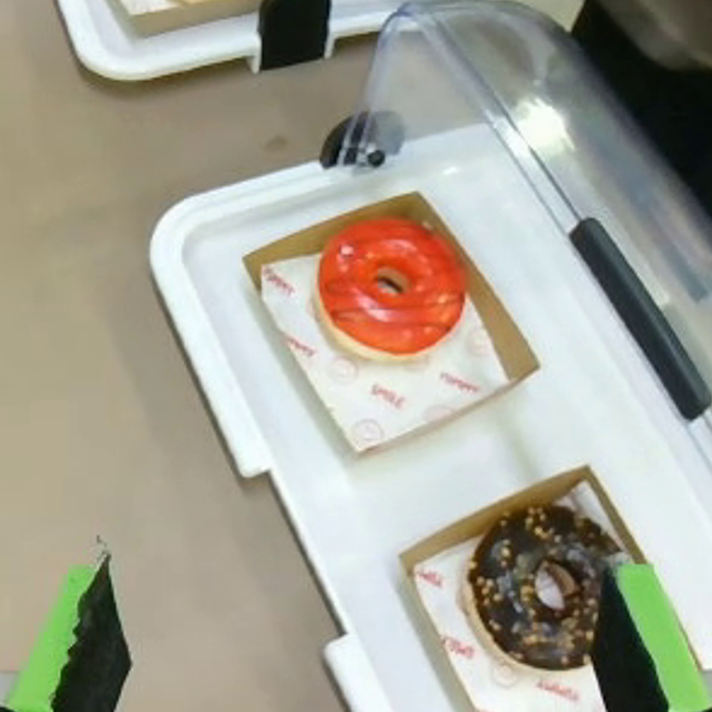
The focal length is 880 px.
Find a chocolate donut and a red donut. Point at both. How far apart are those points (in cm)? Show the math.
Chocolate donut: at (550, 546), depth ~ 45.5 cm
Red donut: at (391, 279), depth ~ 52.3 cm
Offset across the image ~ 16.9 cm
Depth offset = 52.3 - 45.5 = 6.8 cm
Distance = sqrt(offset across the image**2 + depth offset**2) = sqrt(16.9**2 + 6.8**2) = 18.2 cm
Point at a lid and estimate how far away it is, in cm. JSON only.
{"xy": [466, 66], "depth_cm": 41.0}
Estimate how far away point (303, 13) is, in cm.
59.5
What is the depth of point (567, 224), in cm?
36.7
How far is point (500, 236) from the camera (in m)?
0.58
